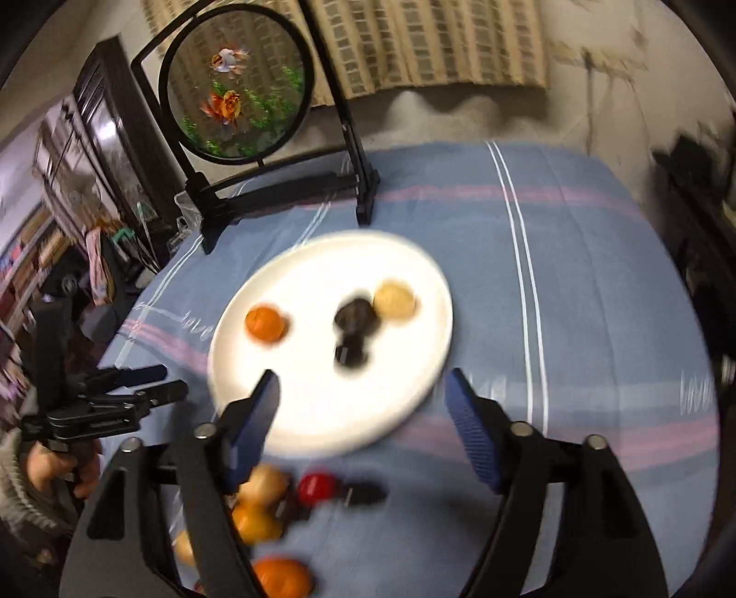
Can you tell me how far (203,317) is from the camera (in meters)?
0.369

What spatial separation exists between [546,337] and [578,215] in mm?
199

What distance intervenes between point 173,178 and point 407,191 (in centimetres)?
153.9

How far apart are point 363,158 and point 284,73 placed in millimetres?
189

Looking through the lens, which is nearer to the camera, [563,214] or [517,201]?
[563,214]

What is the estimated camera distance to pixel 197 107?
33.9 centimetres

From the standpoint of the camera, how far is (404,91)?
78.3 cm

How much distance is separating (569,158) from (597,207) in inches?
6.67

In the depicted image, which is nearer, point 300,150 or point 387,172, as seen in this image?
point 387,172

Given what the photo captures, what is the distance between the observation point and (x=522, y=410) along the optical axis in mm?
185

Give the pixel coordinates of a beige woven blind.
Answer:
(437, 41)

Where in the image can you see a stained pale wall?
(598, 106)

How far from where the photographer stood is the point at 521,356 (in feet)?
0.700

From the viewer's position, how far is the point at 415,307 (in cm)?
26.9

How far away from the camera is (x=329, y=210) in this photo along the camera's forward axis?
467 millimetres

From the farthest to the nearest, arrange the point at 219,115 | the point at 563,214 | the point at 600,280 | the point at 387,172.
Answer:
the point at 387,172, the point at 219,115, the point at 563,214, the point at 600,280

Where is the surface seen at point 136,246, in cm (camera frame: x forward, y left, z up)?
(153.5, 166.4, 39.2)

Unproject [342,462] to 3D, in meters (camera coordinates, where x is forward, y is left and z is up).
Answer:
(0.204, 0.019, -0.132)

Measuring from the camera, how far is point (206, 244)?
505mm
